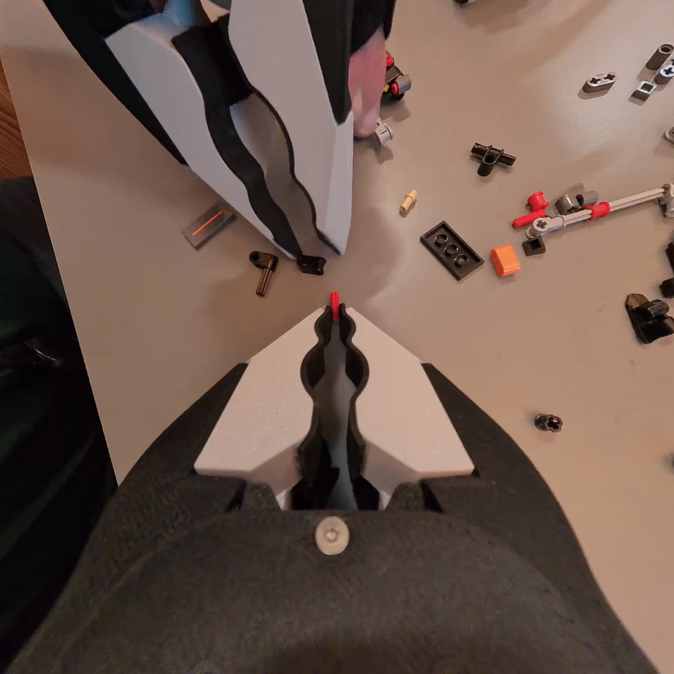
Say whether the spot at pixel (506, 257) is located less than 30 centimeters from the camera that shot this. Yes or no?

yes

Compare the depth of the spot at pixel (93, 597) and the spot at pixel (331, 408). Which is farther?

spot at pixel (331, 408)

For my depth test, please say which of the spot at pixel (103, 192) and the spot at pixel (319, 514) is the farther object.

spot at pixel (103, 192)

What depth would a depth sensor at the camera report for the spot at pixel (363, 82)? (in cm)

12.1

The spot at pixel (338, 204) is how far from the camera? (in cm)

12.6

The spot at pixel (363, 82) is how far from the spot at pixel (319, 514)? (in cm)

15.7

